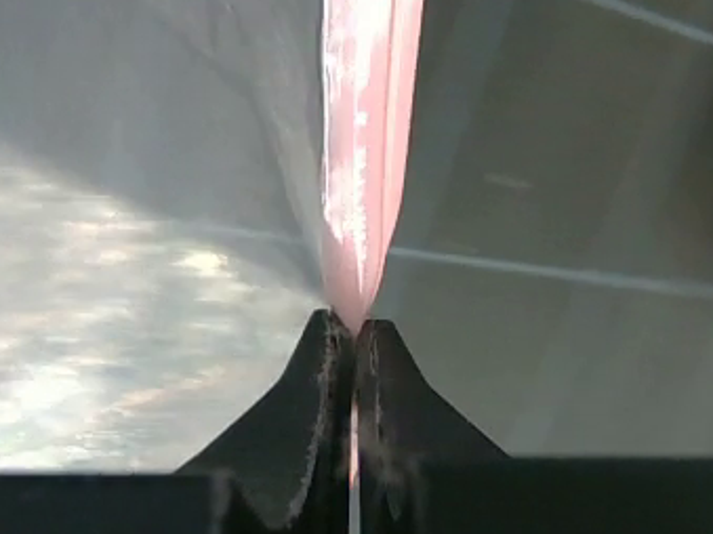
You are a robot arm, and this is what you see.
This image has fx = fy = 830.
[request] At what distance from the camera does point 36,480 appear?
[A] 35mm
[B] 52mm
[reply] A
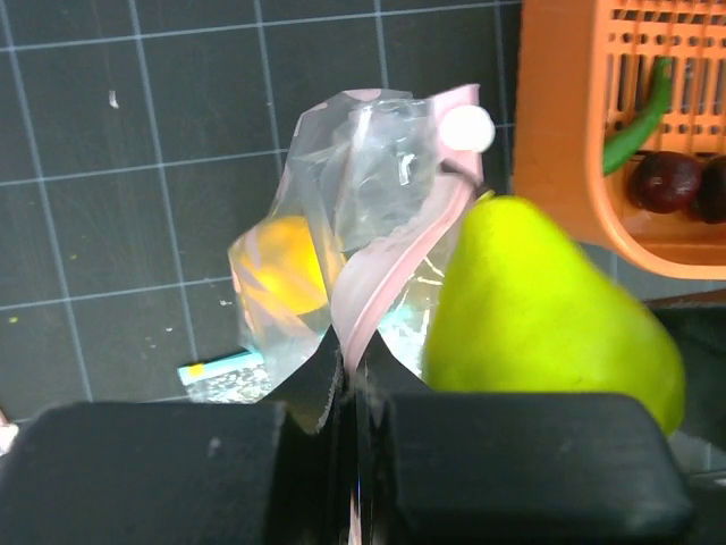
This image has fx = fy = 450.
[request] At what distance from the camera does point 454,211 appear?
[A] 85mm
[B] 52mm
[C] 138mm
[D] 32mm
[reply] C
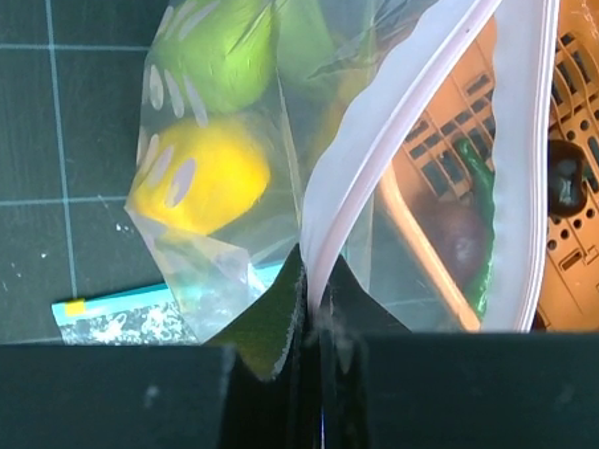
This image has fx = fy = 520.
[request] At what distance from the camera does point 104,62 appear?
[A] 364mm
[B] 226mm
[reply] A
